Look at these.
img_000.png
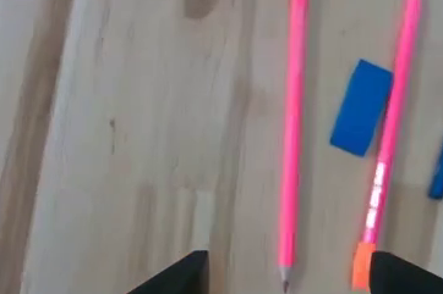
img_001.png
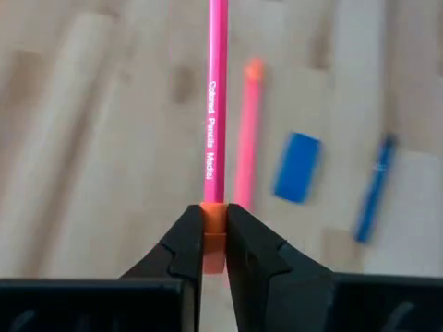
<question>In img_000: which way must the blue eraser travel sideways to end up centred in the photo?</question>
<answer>left</answer>
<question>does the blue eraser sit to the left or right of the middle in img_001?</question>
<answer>right</answer>
